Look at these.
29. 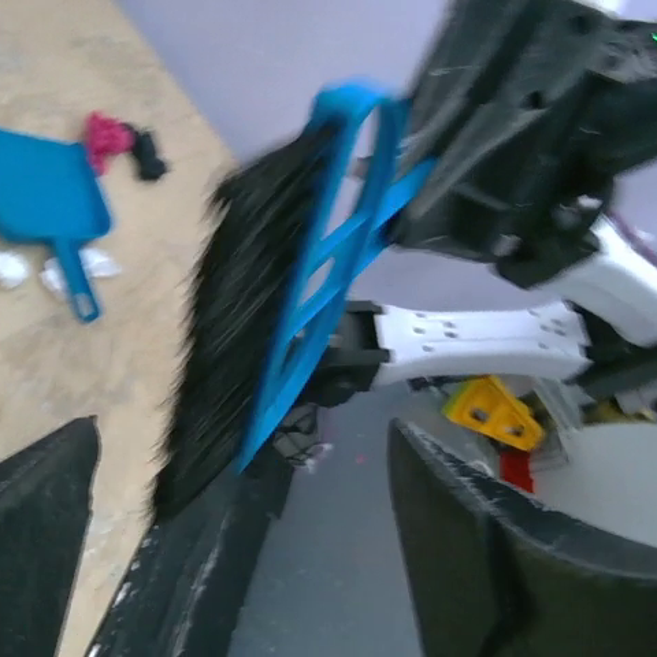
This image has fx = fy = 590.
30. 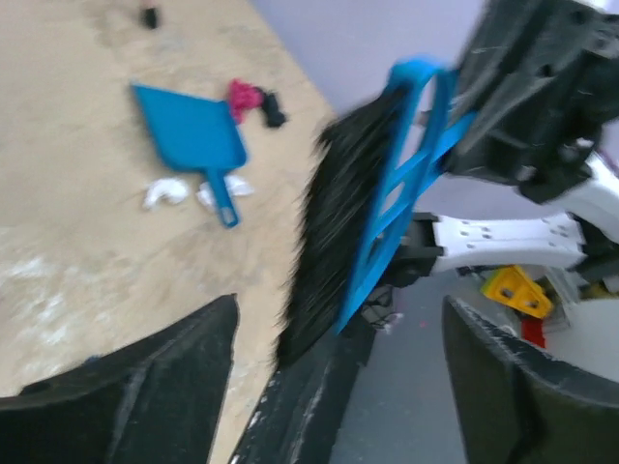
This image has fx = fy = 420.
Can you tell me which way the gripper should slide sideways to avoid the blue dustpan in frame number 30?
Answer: right
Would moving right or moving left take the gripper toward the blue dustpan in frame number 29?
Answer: left
